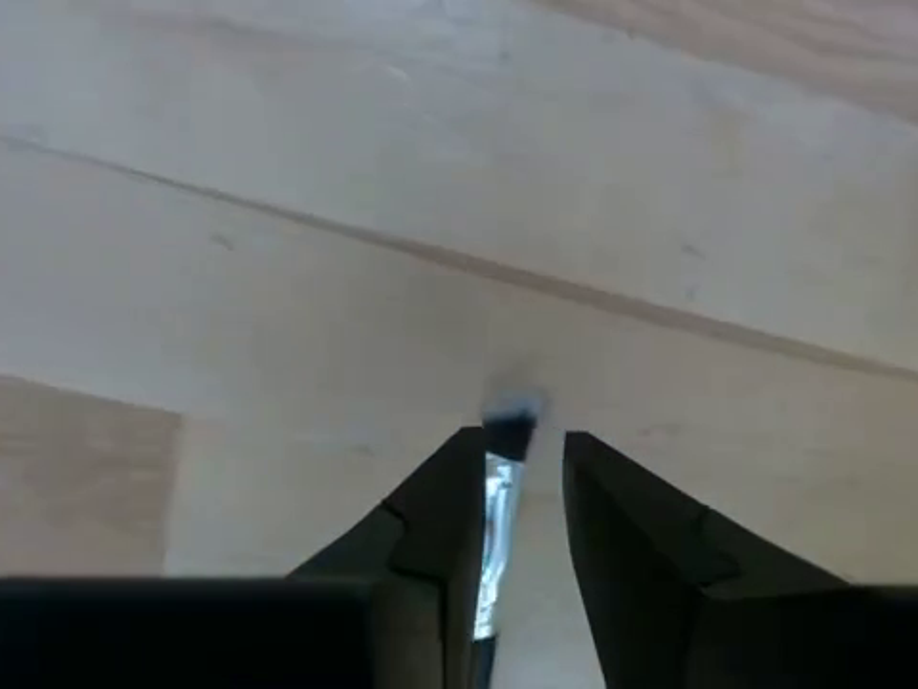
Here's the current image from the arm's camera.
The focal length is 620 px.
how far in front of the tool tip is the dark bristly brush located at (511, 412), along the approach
0.018 meters along the approach axis.
